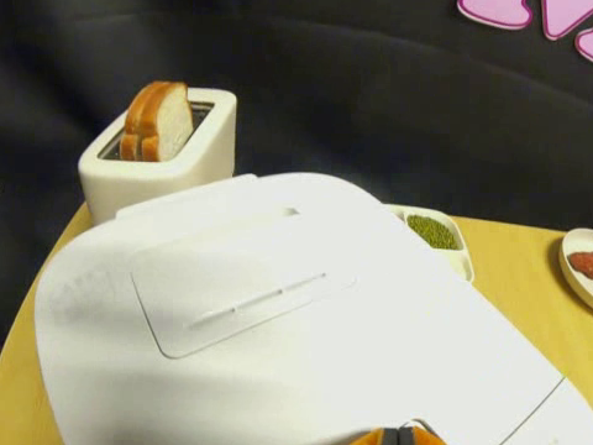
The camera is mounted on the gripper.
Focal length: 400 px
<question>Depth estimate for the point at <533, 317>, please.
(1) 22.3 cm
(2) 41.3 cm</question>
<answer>2</answer>
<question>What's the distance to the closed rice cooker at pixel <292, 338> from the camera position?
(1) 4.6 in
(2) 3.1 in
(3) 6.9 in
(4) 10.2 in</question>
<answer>3</answer>
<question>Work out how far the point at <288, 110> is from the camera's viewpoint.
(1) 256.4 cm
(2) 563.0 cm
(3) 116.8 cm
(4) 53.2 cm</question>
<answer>4</answer>
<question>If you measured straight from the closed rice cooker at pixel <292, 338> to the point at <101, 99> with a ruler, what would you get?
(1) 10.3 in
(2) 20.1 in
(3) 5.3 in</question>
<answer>2</answer>
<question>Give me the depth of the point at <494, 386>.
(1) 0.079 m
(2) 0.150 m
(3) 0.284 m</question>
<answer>2</answer>
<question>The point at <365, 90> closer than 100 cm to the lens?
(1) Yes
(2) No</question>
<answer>1</answer>
